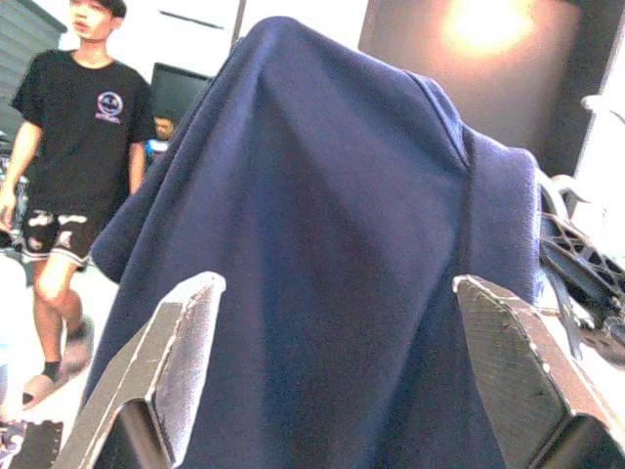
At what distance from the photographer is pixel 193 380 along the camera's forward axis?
0.088 m

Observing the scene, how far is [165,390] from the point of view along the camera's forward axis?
72 mm

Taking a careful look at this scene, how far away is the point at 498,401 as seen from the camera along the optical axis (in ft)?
0.283

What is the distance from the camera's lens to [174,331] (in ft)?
0.260

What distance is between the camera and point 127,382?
2.74 inches

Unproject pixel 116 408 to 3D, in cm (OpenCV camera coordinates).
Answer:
(-3.3, 2.9, 6.6)

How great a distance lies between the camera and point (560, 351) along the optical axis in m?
0.074

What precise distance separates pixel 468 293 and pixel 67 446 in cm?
9.3

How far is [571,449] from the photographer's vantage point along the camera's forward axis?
0.068m

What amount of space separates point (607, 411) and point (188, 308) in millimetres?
80

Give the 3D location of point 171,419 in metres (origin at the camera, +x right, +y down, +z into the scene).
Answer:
(-0.028, 0.035, 0.075)

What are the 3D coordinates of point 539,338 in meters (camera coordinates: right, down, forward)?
(0.044, 0.020, 0.077)

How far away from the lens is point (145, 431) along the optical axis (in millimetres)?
68

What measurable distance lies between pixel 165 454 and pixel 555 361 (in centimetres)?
7.4

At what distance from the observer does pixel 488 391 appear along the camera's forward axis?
9.1 cm

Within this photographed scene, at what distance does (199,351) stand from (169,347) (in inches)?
0.66
